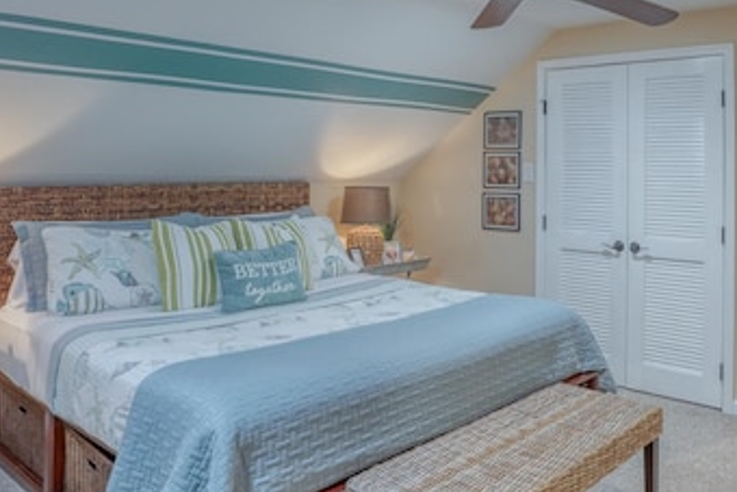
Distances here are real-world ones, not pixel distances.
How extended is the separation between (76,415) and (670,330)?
3133 millimetres

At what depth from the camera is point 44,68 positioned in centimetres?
311

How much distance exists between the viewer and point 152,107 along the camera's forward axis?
3.62m

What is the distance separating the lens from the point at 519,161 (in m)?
4.68

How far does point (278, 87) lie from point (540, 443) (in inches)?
96.1

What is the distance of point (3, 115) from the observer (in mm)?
3242

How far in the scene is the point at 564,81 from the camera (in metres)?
4.33

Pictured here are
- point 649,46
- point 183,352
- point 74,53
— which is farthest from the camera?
point 649,46

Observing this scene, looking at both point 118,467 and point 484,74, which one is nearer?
point 118,467

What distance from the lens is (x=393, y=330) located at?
2.87m

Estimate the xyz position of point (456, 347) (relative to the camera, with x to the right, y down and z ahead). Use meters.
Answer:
(0.34, 0.38, 2.66)

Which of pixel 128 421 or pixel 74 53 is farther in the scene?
pixel 74 53

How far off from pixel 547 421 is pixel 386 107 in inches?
101

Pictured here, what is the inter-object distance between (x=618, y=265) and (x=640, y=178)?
22.2 inches

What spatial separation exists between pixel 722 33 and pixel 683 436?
2.21 metres

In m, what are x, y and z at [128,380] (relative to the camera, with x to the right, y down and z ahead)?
(-0.77, 0.43, 2.46)

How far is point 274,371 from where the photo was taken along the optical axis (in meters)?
2.36

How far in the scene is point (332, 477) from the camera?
2.23 m

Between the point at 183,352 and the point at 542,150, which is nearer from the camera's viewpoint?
the point at 183,352

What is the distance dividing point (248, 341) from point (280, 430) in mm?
748

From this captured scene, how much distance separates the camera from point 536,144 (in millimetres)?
4537

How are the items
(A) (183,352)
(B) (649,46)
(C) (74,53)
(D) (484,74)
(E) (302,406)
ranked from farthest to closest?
(D) (484,74)
(B) (649,46)
(C) (74,53)
(A) (183,352)
(E) (302,406)

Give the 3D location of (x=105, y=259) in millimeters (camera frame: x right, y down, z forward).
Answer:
(-1189, 41, 3381)
